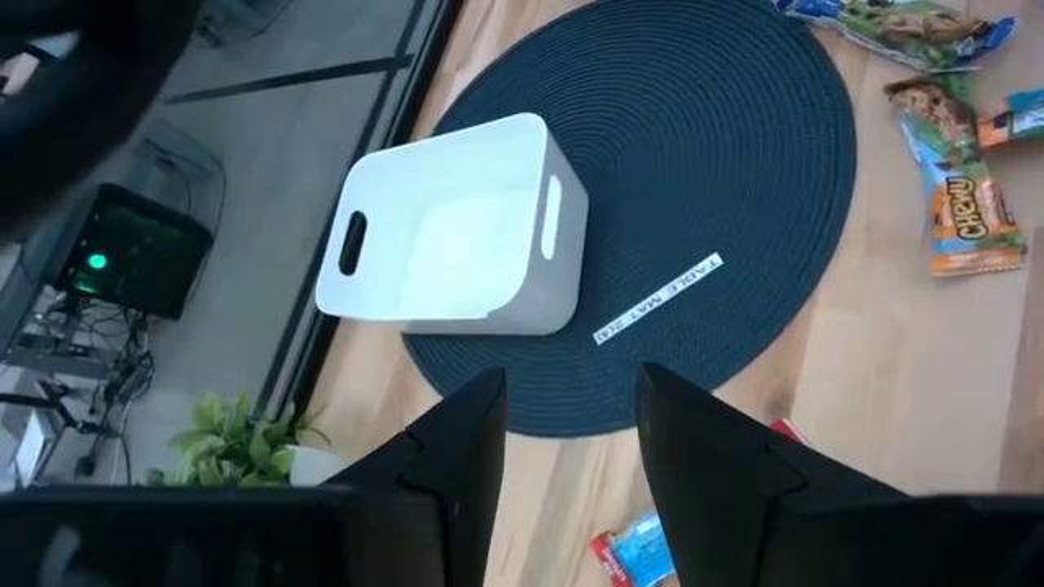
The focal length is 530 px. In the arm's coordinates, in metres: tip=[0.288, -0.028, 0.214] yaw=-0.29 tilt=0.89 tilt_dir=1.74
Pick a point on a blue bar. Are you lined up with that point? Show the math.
Blue bar: pixel (637, 553)
Spot straight below the gripper: (746, 480)
Error right in the image ≈ -0.062 m
Error up in the image ≈ -0.037 m
Image right, in the arm's axes = (cos(yaw), sin(yaw)) = (cos(-0.29), sin(-0.29)) = (0.958, -0.286)
Image up, in the arm's axes = (-sin(yaw), cos(yaw)) = (0.286, 0.958)
Move = error right × image right + error up × image up = -0.062 × (0.958, -0.286) + (-0.037) × (0.286, 0.958) = (-0.070, -0.018) m
Target = tip + move = (0.288, -0.028) + (-0.070, -0.018) = (0.218, -0.046) m
Distance to move = √((-0.070)² + (-0.018)²) = 0.072 m
Lined up (within 0.02 m)? 0.072 ≥ 0.02, so no
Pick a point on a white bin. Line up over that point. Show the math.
White bin: pixel (447, 229)
Spot straight below the gripper: (746, 480)
Error right in the image ≈ -0.209 m
Error up in the image ≈ 0.219 m
Image right, in the arm's axes = (cos(yaw), sin(yaw)) = (cos(-0.29), sin(-0.29)) = (0.958, -0.286)
Image up, in the arm's axes = (-sin(yaw), cos(yaw)) = (0.286, 0.958)
Move = error right × image right + error up × image up = -0.209 × (0.958, -0.286) + 0.219 × (0.286, 0.958) = (-0.138, 0.270) m
Target = tip + move = (0.288, -0.028) + (-0.138, 0.270) = (0.150, 0.242) m
Distance to move = √((-0.138)² + 0.270²) = 0.303 m
Already lined up (within 0.02 m)? 0.303 ≥ 0.02, so no
